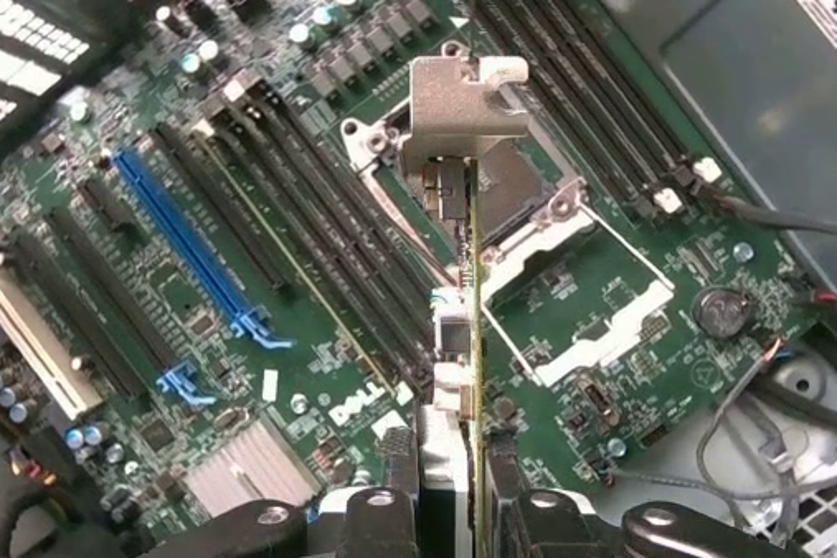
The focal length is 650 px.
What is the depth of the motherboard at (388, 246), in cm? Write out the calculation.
True span ≈ 30.9 cm
Endpoints: (94, 478), (636, 52)
Apparent span = √((636 - 94)² + (478 - 52)²) = 689 px
Distance = focal length × true span / apparent span = 650 × 30.9 / 689 = 29.2 cm
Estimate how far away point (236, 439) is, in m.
0.283
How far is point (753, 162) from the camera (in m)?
0.262
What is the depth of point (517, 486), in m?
0.122
